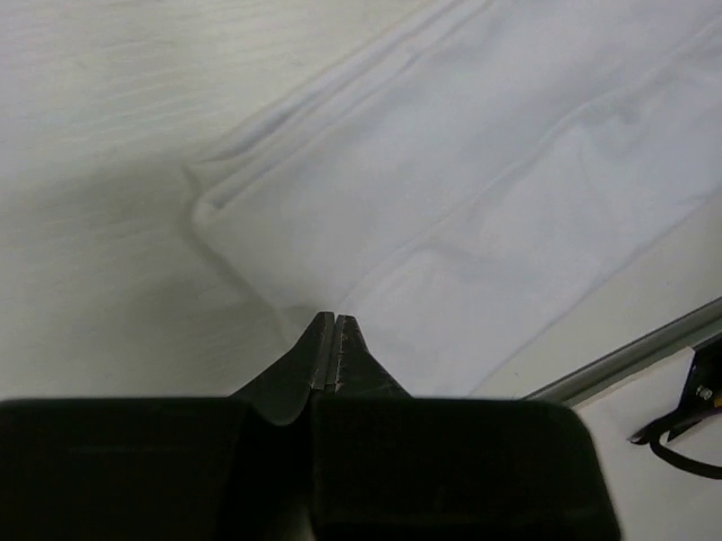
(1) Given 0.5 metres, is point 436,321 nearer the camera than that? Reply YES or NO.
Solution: YES
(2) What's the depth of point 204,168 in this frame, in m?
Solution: approximately 0.152 metres
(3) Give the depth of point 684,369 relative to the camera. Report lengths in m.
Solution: approximately 0.358 metres
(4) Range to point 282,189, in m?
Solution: approximately 0.167 metres
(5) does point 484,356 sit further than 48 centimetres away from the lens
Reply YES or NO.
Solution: NO
